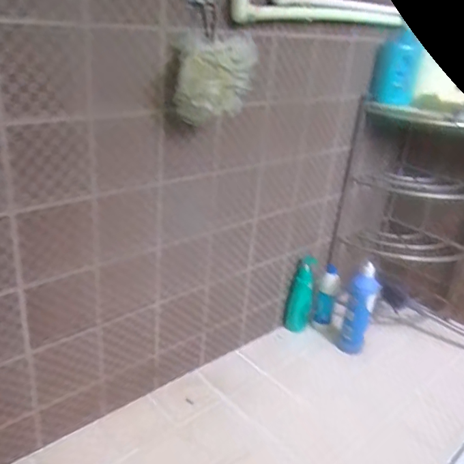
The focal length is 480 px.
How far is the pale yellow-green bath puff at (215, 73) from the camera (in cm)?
86.3
